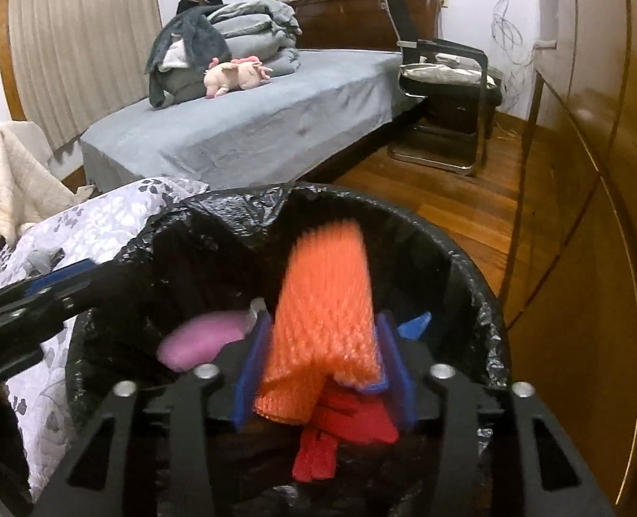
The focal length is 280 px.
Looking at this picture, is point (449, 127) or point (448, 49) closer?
point (448, 49)

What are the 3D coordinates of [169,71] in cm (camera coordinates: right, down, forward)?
(-77.4, -95.3, 106.6)

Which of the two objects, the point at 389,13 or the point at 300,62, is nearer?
the point at 389,13

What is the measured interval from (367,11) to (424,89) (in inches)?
50.43

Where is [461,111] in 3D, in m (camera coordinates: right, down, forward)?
(0.916, -0.936, 1.463)

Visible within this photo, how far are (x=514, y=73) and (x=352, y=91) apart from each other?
4.361 feet

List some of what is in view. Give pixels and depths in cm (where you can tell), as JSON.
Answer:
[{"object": "black bag", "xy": [472, 272], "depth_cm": 19.2}, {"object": "grey crumpled scrap", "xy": [44, 259]}, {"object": "pink wrapper", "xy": [199, 339]}, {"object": "orange foam net sleeve", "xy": [328, 312]}]

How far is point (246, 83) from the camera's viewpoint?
1.015 meters

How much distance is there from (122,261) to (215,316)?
0.406 feet

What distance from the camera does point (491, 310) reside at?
0.526ft

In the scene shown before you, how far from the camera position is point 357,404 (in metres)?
0.220

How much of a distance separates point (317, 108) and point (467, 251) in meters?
0.762

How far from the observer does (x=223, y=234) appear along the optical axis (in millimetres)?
279

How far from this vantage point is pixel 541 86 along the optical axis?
88.8 centimetres

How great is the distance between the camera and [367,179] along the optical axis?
49.00 inches

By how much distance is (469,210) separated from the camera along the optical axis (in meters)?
1.037

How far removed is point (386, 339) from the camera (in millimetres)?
99

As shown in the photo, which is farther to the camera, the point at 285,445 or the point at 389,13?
the point at 389,13
